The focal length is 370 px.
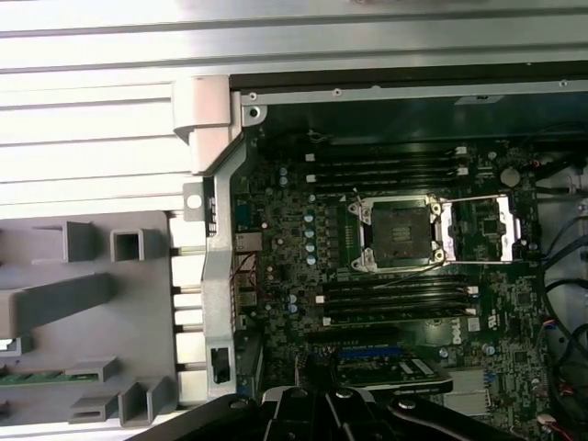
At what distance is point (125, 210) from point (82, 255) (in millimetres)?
60

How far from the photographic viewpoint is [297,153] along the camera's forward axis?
357 mm

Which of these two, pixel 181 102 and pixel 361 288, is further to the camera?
pixel 361 288

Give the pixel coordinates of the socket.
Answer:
[397, 234]

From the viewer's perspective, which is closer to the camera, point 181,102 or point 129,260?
point 181,102

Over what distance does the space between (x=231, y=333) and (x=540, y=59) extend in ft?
1.416

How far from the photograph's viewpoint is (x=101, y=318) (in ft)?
1.209

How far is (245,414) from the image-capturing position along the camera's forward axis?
96mm

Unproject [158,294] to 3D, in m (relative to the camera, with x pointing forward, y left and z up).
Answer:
(0.371, 0.137, -0.071)

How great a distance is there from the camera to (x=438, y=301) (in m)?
0.356

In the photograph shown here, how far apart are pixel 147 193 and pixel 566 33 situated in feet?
1.583

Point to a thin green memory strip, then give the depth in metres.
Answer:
(37,377), 0.350 metres

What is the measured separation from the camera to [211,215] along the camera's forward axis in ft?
0.740

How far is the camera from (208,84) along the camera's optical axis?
21.1cm

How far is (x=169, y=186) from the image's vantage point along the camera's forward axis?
379mm

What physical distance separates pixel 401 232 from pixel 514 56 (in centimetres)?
23.5

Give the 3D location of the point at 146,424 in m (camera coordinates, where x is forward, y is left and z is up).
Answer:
(0.332, 0.135, -0.183)

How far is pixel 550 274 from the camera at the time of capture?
37.7 cm

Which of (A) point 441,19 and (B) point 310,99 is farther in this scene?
(A) point 441,19
